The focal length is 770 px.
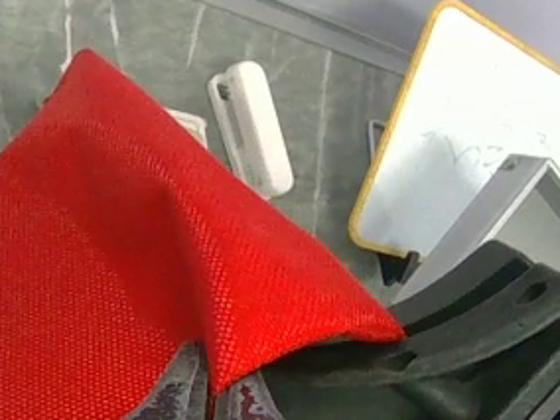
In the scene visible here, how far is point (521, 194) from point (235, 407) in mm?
457

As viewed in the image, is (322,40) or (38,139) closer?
(38,139)

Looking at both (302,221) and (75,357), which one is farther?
(302,221)

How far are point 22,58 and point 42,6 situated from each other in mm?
45

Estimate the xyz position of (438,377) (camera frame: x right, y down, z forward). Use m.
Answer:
(0.035, 0.037, 0.168)

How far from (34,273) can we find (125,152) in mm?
35

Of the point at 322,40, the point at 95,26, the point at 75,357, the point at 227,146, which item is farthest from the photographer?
the point at 322,40

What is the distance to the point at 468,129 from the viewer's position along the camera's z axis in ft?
2.255

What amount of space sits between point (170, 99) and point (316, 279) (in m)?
0.463

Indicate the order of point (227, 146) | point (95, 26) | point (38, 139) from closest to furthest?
1. point (38, 139)
2. point (95, 26)
3. point (227, 146)

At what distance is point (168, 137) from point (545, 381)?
0.098 m

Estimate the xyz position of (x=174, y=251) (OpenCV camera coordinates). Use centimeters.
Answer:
(-2.1, 0.8, 15.4)

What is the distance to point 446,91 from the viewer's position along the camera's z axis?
0.658 meters

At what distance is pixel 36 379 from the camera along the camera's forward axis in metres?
0.165

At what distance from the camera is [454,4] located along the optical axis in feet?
2.077

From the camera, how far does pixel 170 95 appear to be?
58.9 cm

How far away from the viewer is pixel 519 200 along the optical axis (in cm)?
53.3

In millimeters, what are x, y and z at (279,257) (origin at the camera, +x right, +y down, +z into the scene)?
(0, 9, 144)

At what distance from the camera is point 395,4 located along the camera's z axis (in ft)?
2.404

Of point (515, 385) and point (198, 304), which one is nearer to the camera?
point (198, 304)

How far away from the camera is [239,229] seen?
14.8 cm

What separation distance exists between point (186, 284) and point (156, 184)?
2.5cm

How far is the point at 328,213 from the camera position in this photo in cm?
67.7
